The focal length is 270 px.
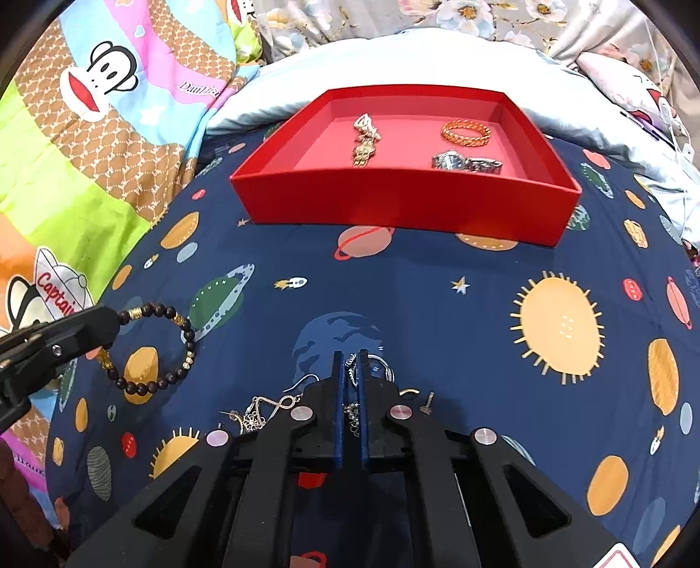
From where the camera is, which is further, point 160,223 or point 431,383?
point 160,223

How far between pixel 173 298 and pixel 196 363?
0.07 m

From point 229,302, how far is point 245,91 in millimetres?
553

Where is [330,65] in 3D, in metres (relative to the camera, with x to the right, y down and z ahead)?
(-0.051, -0.548, 0.474)

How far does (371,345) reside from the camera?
0.14 metres

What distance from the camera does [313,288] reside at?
6.62 inches

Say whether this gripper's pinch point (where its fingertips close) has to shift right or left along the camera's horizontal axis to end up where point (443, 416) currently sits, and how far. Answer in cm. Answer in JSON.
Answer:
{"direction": "right", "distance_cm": 4.2}

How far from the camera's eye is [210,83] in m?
0.42

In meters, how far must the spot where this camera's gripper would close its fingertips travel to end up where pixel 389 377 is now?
0.02

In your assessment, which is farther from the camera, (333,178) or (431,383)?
(333,178)

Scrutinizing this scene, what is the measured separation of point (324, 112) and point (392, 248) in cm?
25.0

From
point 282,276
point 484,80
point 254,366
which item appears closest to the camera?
point 254,366

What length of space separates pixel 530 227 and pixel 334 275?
0.13 m

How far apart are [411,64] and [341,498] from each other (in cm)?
63.8

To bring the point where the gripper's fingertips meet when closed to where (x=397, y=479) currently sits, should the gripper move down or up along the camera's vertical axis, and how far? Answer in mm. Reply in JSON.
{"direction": "down", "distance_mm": 48}

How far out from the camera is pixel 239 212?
23.4 centimetres

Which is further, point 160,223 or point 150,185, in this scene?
point 150,185

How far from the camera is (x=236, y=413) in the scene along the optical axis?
13.0cm

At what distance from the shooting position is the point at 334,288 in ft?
0.54

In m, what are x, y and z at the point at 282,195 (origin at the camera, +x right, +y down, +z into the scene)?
(-0.049, -0.070, 0.180)

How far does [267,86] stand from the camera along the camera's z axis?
42.3 centimetres

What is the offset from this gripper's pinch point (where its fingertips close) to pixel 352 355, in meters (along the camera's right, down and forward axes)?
(0.000, -0.005, 0.010)

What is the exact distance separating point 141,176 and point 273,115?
239 mm

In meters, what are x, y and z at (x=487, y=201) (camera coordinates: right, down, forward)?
(0.081, -0.056, 0.142)

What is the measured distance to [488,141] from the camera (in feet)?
0.78

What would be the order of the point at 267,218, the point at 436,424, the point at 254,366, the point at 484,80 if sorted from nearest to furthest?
1. the point at 436,424
2. the point at 254,366
3. the point at 267,218
4. the point at 484,80

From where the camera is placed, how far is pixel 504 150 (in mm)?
228
